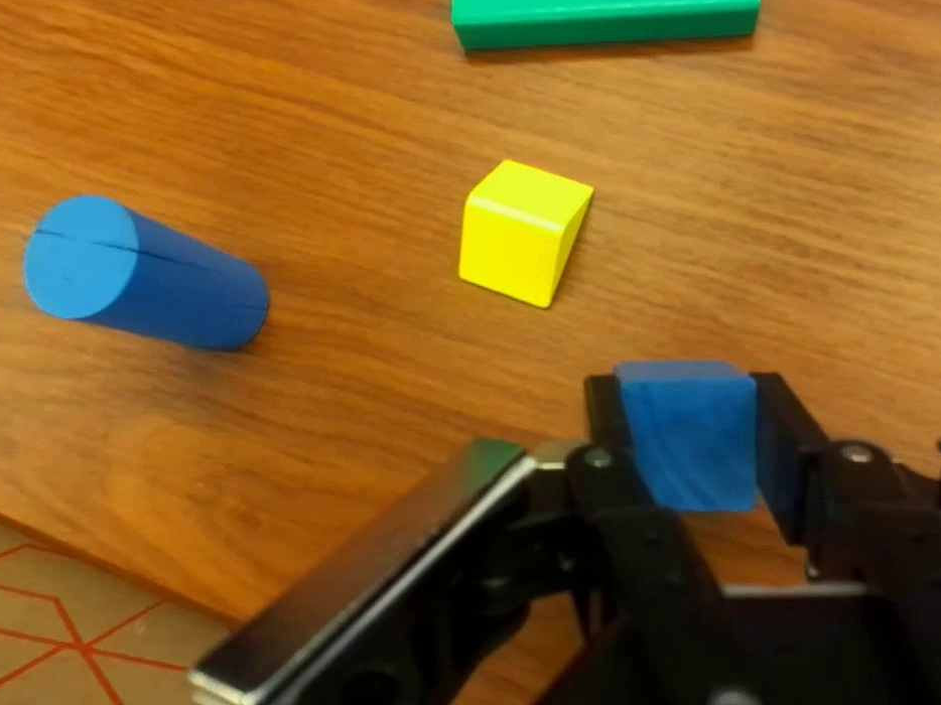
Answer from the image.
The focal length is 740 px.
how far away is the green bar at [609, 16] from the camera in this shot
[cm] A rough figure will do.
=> Depth: 21 cm.
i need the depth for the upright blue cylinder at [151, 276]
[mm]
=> It's 177 mm away.
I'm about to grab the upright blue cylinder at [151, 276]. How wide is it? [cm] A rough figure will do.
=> I'd estimate 3 cm.
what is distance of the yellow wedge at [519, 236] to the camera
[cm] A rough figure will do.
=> Its depth is about 20 cm.
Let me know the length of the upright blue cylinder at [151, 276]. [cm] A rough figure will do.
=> 6 cm end to end.
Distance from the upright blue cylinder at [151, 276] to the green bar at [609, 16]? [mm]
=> They're about 142 mm apart.
